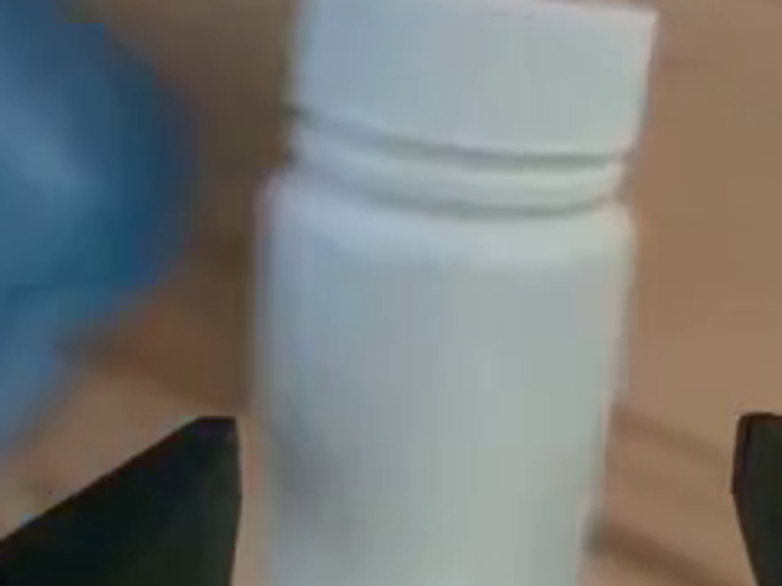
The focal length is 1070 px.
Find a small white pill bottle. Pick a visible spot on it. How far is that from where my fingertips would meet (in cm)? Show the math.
Where the fingertips would meet: pixel (517, 482), depth ~ 10.9 cm
Small white pill bottle: pixel (453, 332), depth ~ 10.3 cm
Forward = object depth - fingertip depth = 10.3 - 10.9 = -0.6 cm
Right of the fingertips ~ -0.7 cm
Down from the fingertips ~ -1.5 cm
Distance = sqrt(forward**2 + right**2 + down**2) = sqrt((-0.6)**2 + (-0.7)**2 + (-1.5)**2) = 1.8 cm
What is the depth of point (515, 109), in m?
0.099
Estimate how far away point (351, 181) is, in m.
0.102
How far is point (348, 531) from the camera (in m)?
0.110
